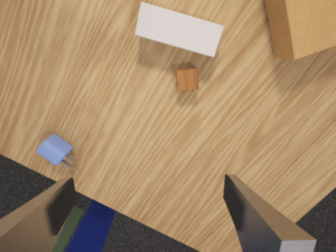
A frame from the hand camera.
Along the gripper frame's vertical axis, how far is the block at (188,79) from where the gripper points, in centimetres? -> up: 4
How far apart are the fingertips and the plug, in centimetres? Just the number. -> 26
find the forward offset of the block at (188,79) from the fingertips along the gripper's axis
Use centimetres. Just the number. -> 19
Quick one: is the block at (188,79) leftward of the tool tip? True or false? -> False.
